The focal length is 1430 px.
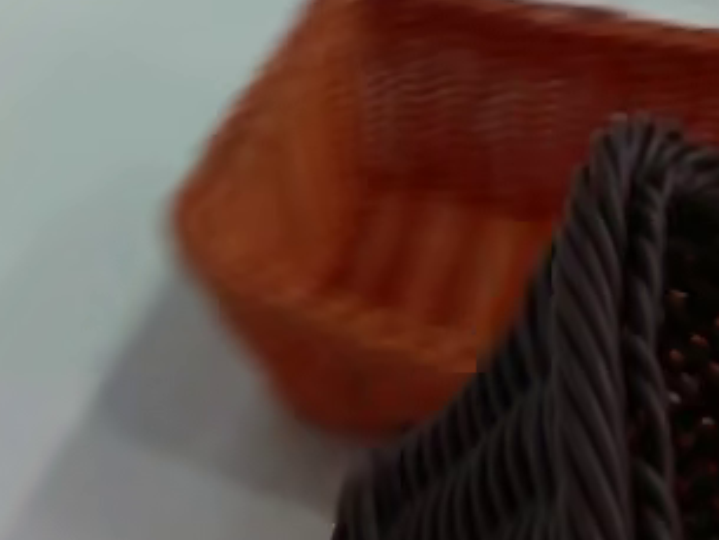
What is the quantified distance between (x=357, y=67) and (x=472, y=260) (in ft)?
0.307

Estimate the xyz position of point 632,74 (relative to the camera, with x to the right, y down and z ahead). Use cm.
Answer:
(10.8, -7.8, 57.8)

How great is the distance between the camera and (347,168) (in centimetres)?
60.5

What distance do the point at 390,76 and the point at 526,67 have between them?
0.184 ft

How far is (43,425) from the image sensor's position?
52.8cm

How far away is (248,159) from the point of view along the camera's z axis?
1.706 ft

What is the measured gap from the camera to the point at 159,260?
1.962 feet

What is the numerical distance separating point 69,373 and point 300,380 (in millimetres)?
104

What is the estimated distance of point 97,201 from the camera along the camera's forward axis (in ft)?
2.049

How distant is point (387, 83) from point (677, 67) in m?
0.115

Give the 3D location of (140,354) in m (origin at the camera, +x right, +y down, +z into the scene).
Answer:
(-0.085, 0.033, 0.557)

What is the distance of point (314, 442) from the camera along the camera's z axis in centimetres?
52.8

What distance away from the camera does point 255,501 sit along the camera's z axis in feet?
1.661

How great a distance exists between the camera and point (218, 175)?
0.501 meters

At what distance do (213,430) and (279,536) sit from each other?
0.054 metres

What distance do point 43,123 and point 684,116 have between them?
11.39 inches

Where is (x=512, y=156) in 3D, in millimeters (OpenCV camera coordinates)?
(64, -48, 608)

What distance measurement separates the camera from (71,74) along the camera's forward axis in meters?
0.696
